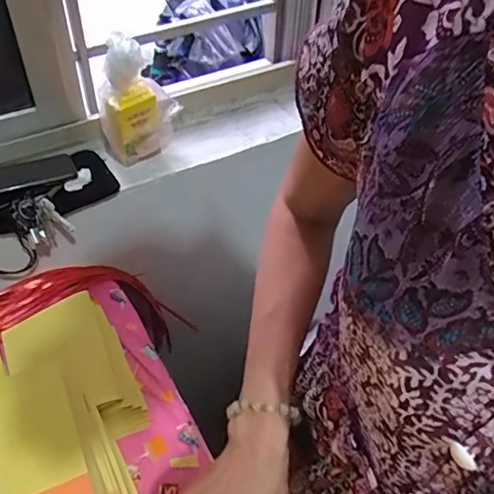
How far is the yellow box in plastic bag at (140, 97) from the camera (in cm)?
75.3
